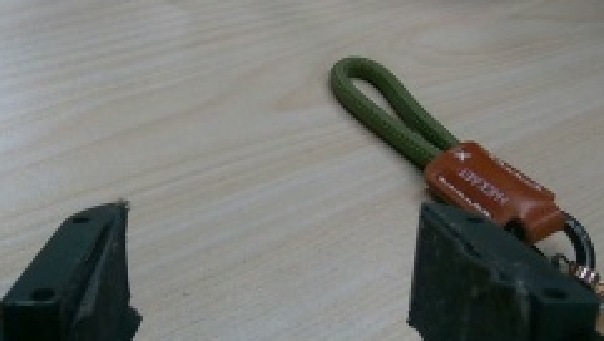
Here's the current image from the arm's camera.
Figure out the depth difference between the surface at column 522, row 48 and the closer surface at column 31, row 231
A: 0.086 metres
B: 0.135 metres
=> B
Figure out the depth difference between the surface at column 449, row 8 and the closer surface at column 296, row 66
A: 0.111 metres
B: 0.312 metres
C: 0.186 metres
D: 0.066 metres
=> D
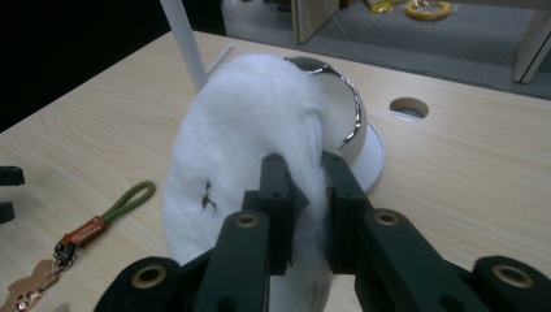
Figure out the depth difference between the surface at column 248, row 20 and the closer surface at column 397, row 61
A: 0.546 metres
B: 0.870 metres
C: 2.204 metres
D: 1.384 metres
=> A
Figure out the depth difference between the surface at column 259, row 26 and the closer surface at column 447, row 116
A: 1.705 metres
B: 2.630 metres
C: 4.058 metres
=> A
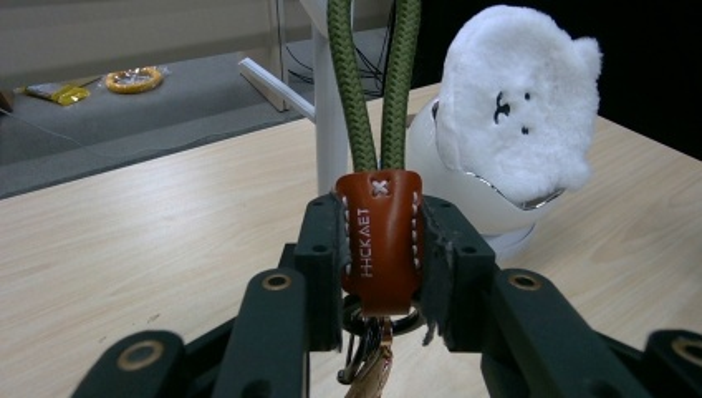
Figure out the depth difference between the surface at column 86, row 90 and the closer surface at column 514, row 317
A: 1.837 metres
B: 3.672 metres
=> A
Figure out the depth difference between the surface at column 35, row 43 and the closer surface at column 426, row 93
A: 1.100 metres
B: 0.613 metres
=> B
